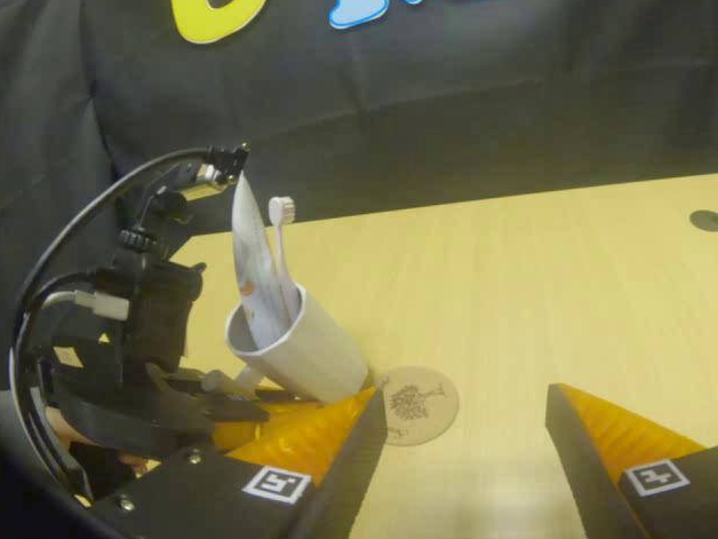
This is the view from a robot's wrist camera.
### Estimate depth: the spot at pixel (x=201, y=42).
0.665 m

### I'm trying to figure out if the spot at pixel (x=389, y=275) or the spot at pixel (x=213, y=68) is closer to the camera. Which?
The spot at pixel (x=389, y=275)

### How much further from the camera does the spot at pixel (x=513, y=82) appear to be than the spot at pixel (x=591, y=341)?
0.200 m

